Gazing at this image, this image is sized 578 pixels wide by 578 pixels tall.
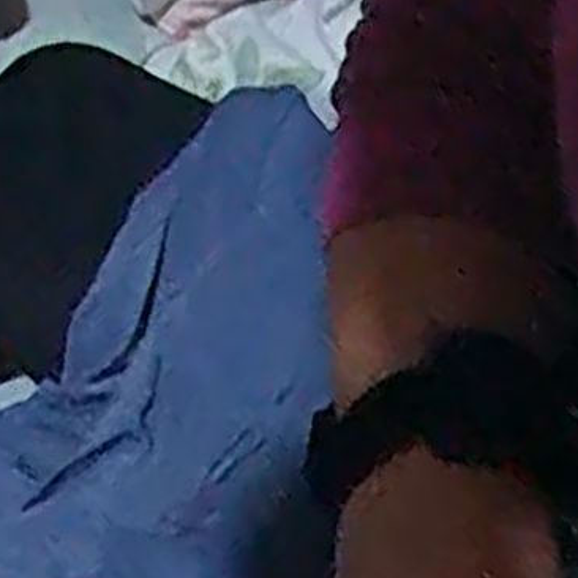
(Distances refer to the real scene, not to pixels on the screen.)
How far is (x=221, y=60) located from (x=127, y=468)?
0.291 m

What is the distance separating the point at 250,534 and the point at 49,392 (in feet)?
0.298

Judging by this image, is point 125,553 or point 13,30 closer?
point 125,553

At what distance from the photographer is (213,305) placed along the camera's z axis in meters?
0.428

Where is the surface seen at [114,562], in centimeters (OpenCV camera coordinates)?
(-5.7, 9.0, 43.2)

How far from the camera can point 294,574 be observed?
407mm

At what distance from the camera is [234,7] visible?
668 mm

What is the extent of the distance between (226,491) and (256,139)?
124 millimetres

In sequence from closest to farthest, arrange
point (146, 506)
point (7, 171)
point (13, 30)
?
point (146, 506)
point (7, 171)
point (13, 30)

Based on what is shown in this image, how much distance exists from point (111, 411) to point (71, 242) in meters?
0.241

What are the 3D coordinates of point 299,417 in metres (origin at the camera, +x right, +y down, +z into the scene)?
(0.004, 0.042, 0.424)

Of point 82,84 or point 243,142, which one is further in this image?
point 82,84

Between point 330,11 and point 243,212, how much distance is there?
10.50 inches

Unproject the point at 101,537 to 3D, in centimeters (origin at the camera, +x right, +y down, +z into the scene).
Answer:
(-6.2, 8.2, 43.2)

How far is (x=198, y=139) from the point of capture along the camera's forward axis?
452mm

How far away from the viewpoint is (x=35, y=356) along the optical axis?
2.252 ft

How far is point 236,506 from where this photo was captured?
16.53 inches

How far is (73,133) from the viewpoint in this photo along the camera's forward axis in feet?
2.004

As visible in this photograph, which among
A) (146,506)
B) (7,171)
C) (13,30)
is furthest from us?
(13,30)

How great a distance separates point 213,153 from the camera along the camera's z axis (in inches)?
17.69

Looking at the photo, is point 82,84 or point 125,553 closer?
point 125,553

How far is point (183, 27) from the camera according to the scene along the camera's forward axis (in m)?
0.666
